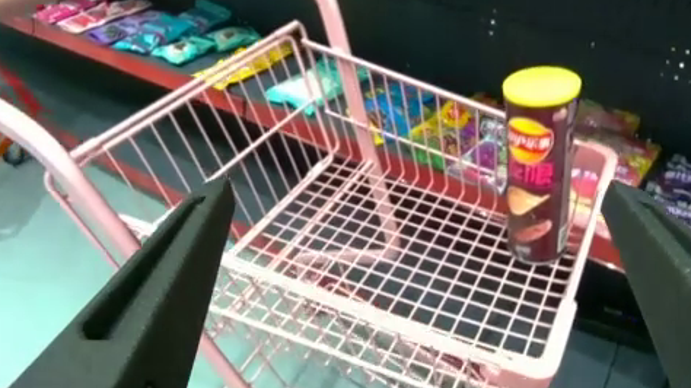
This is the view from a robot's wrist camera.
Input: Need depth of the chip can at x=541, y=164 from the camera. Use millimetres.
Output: Approx. 460 millimetres.
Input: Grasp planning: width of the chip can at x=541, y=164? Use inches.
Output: Approx. 2.3 inches.
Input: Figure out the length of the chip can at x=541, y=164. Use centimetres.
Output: Approx. 21.5 centimetres.
